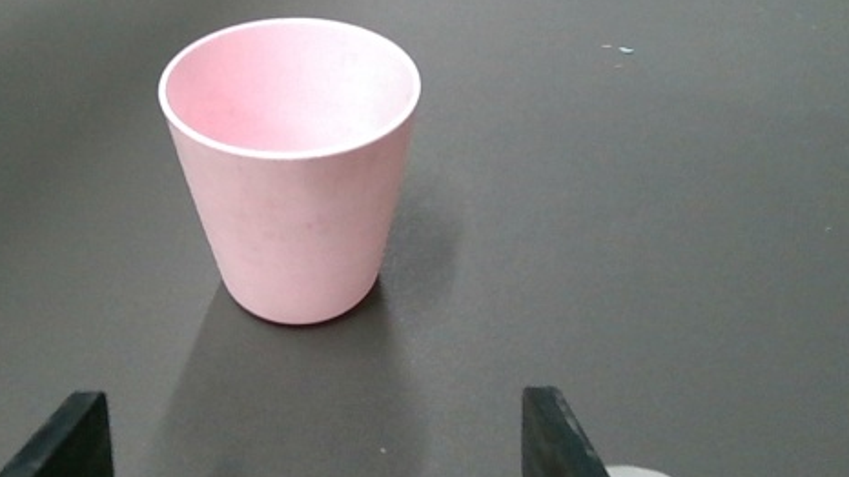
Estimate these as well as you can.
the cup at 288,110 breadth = 6.8 cm
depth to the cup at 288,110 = 24.7 cm
